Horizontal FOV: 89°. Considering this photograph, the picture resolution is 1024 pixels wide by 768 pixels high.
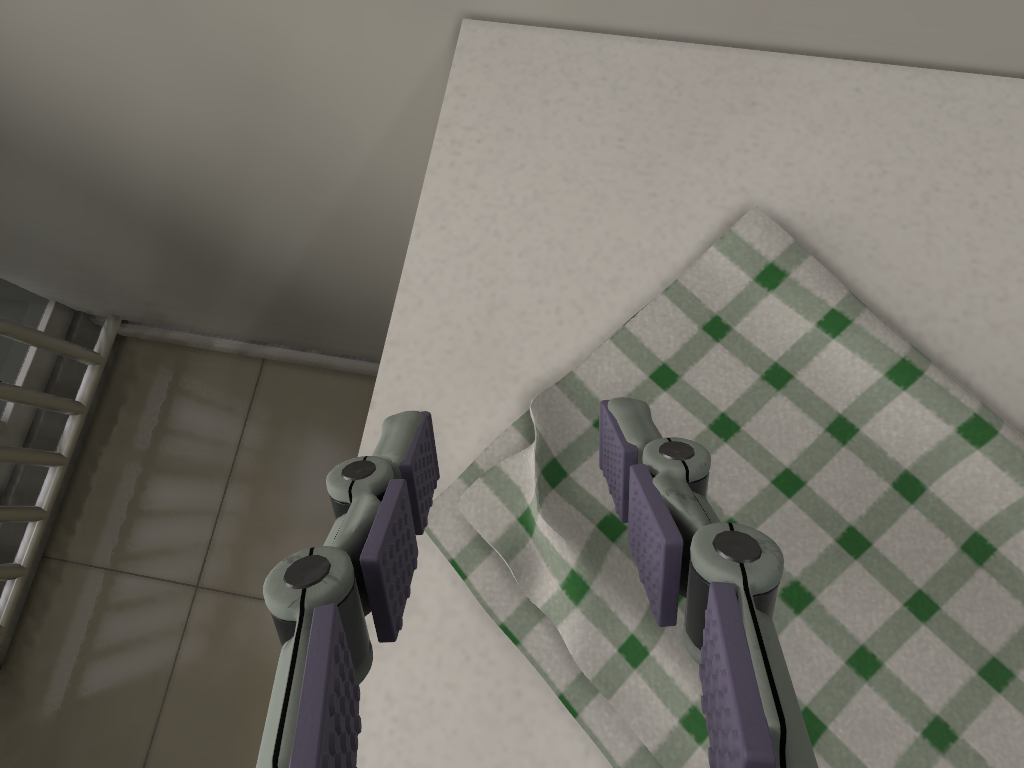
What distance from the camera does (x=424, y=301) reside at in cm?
24.8

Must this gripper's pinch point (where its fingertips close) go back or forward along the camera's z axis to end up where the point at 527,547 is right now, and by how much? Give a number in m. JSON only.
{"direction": "forward", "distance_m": 0.075}

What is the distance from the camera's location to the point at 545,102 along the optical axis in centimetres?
27.3

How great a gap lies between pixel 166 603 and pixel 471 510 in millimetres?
1184

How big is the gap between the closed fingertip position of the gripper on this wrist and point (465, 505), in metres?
0.090

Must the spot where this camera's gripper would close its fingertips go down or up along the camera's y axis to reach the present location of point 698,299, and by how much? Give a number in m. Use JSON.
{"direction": "up", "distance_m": 0.062}

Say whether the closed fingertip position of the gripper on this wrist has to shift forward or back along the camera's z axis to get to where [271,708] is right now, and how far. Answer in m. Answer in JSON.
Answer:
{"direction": "back", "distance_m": 0.061}

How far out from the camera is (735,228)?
240mm

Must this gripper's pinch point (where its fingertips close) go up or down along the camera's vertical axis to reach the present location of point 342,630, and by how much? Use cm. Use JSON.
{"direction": "down", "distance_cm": 1.8}

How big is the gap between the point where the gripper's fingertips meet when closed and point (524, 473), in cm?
8.5

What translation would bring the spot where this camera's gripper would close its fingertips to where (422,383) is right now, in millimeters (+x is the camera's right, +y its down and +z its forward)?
(-42, -23, 100)

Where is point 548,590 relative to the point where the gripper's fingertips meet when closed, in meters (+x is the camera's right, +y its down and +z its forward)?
(0.013, 0.059, 0.070)

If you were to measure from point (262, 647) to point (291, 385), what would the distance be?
1.788 ft

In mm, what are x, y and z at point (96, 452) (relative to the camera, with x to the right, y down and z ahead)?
(-926, 153, 1170)

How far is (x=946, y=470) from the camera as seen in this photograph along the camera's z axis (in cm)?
21.6

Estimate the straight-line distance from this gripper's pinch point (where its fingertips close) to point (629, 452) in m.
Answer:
0.030

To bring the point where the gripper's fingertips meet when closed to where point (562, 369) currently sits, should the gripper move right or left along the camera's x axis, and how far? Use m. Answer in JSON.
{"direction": "right", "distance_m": 0.021}

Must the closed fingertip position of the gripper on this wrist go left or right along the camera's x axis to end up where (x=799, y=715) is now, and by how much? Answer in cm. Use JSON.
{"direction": "right", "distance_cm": 3.8}

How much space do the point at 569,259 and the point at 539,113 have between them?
84 millimetres

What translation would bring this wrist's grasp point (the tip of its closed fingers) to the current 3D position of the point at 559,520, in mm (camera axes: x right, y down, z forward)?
(17, 31, 71)
